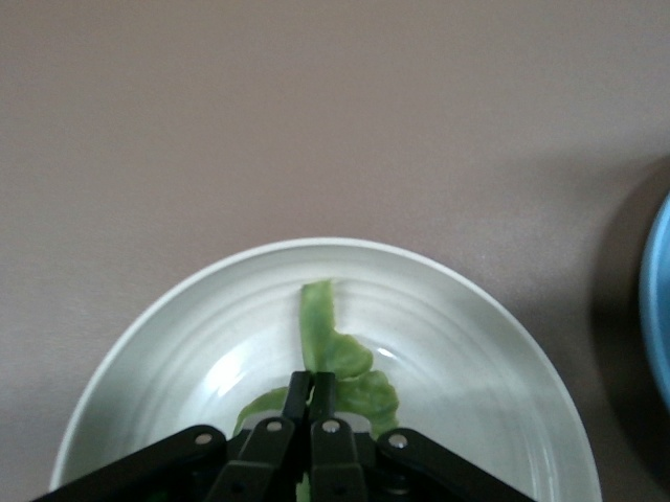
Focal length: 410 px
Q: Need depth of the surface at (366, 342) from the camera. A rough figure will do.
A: It's about 17cm away.
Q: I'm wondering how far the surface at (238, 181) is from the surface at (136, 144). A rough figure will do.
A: roughly 5cm
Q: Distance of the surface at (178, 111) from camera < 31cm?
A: yes
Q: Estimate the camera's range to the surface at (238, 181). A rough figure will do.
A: The camera is 19cm from the surface at (238, 181).
